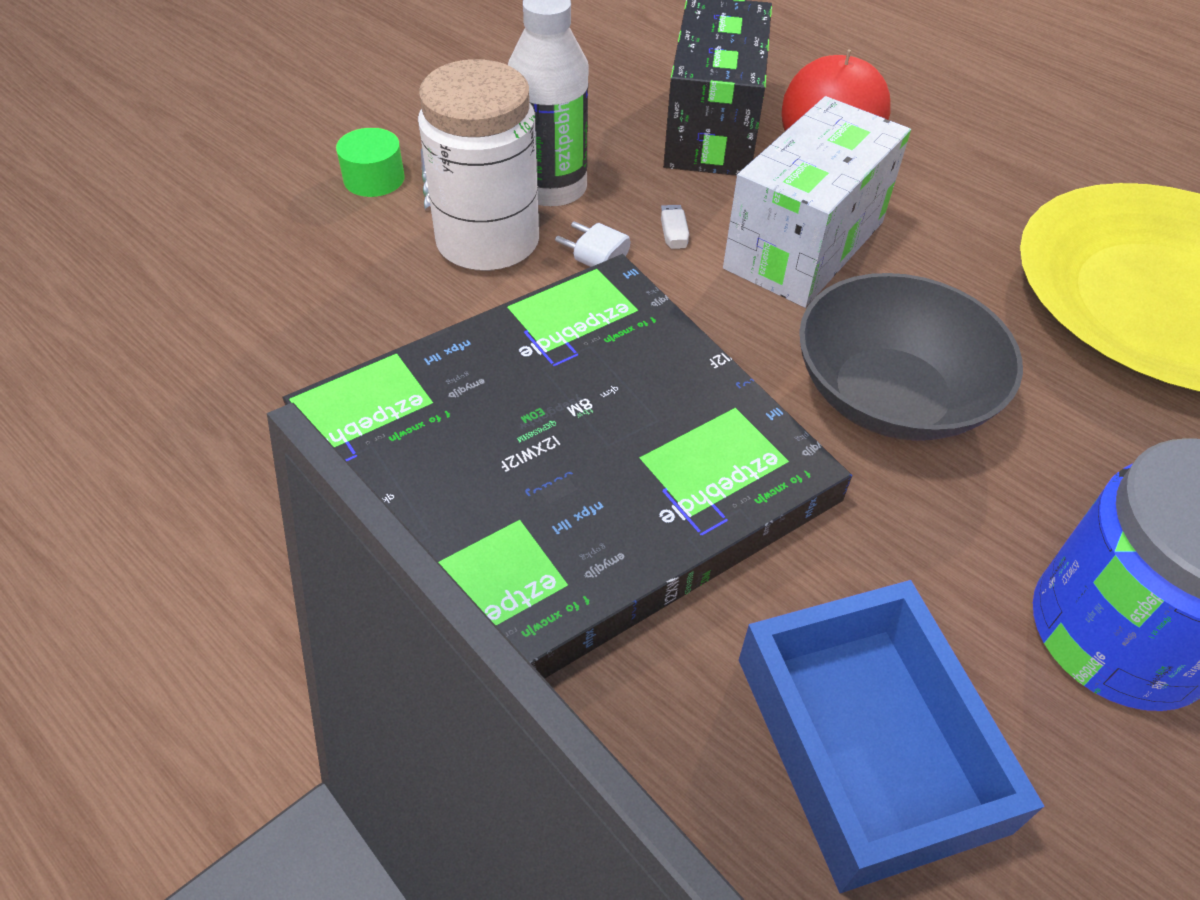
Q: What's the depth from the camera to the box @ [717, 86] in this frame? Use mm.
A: Around 660 millimetres
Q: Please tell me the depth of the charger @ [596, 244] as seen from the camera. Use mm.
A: Around 631 millimetres
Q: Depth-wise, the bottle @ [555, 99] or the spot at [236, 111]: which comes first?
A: The bottle @ [555, 99]
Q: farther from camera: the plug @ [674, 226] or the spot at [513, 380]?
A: The plug @ [674, 226]
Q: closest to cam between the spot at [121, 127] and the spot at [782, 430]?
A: The spot at [782, 430]
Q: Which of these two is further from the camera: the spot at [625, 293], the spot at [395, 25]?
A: The spot at [395, 25]
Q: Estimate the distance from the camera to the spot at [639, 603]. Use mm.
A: Around 459 millimetres
